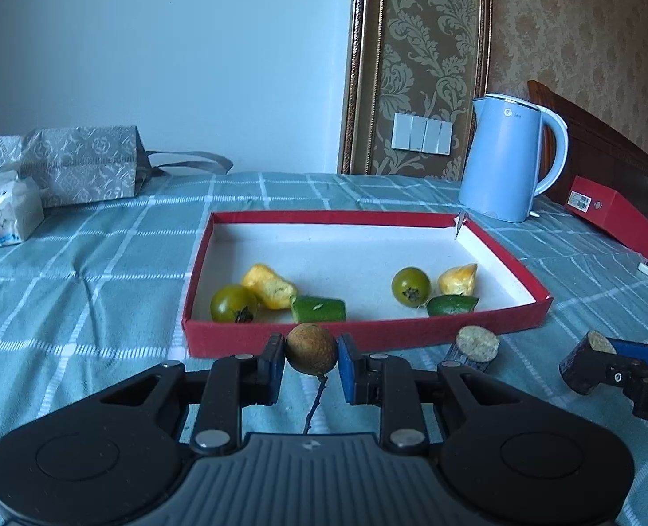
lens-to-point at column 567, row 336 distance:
26.2 cm
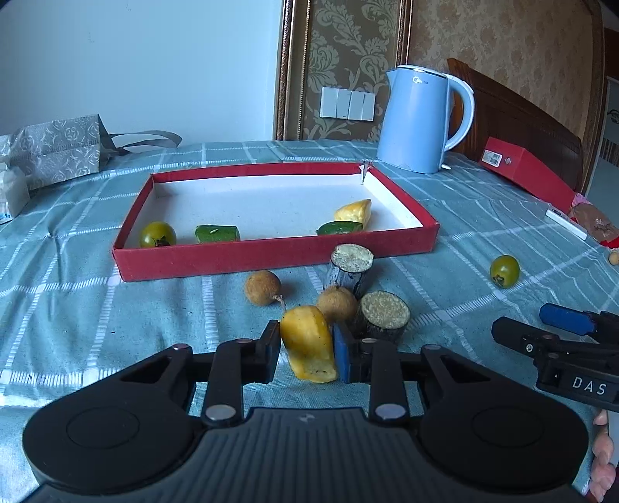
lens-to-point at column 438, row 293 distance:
24.4 cm
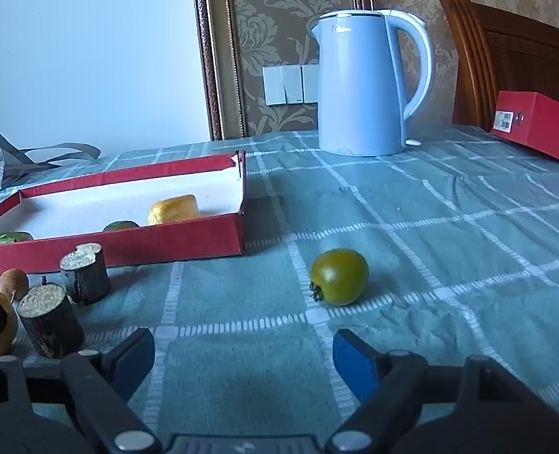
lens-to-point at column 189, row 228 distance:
26.8 cm
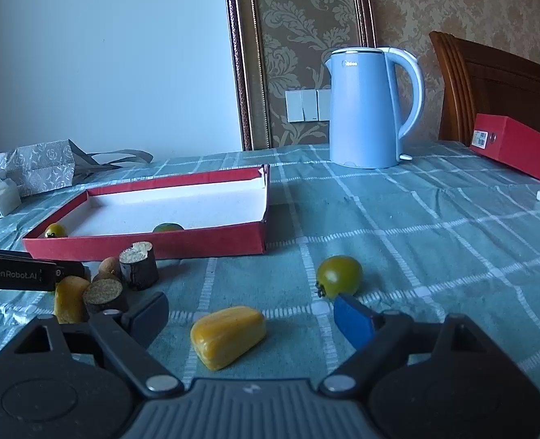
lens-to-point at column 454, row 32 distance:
75.9 cm
